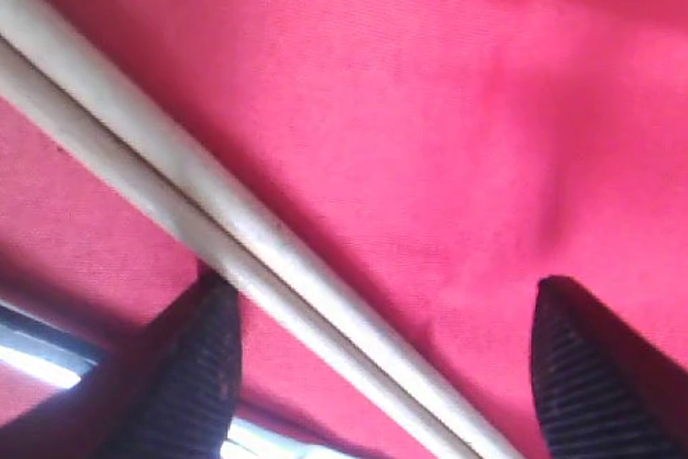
Determine if the knife near column 4, row 348 is positioned left of the end effector. Write 1 for yes and 0 for no. 1
Is the chopsticks near column 151, row 162 left or right of the gripper, and by how much (metres)? 0.036 to the left
